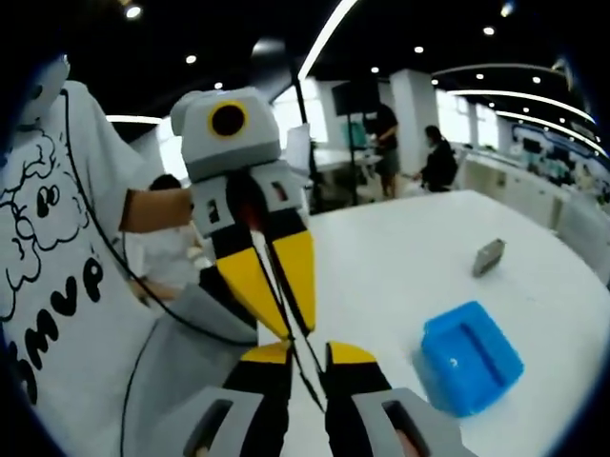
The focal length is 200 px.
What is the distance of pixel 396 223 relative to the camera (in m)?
0.629

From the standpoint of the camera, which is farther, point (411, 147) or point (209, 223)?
point (411, 147)

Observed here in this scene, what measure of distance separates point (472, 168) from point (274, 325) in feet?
11.477

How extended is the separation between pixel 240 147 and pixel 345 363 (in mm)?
143

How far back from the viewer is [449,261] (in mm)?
418

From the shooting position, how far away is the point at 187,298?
0.867ft

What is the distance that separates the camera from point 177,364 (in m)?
0.190

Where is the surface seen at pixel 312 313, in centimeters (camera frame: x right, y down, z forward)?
(0.2, 3.3, 8.7)

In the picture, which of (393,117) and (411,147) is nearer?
(393,117)

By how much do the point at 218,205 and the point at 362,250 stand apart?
0.459 m

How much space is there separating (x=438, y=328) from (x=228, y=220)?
34.4cm

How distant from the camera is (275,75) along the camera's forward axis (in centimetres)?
225.4

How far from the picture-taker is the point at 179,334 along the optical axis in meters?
0.222

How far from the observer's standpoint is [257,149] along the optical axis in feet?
0.434

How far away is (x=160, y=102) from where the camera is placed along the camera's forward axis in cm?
212.0

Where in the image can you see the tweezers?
(293, 353)

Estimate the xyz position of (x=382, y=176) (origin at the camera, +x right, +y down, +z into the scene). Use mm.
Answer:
(947, -818, 2323)
